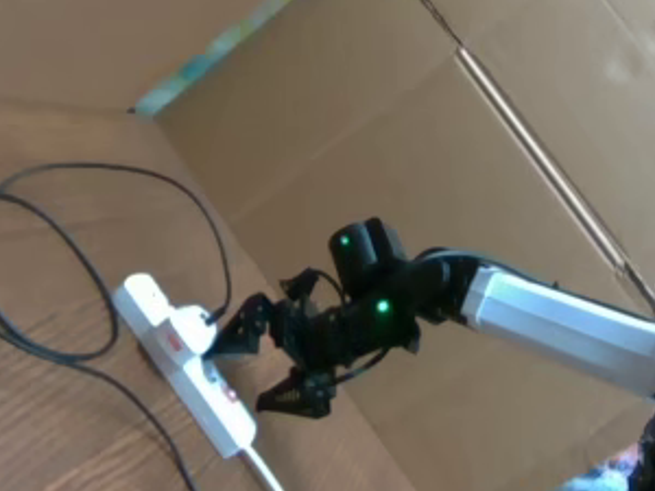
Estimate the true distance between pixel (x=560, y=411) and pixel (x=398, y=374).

23.4 cm

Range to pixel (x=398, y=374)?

107.4 cm

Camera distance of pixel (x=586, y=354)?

58.8 cm

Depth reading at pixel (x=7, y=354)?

55.0 cm

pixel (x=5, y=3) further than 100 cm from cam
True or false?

false

